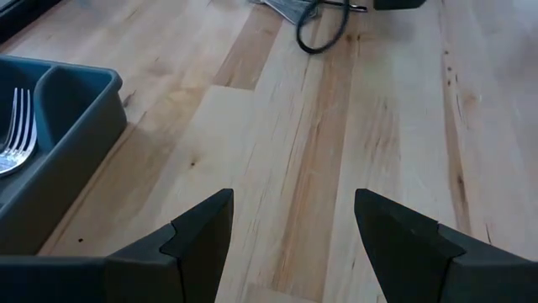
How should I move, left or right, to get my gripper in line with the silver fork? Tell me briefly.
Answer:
My answer: left.
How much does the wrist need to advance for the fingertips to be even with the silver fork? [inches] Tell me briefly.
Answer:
The silver fork: 4.3 inches.
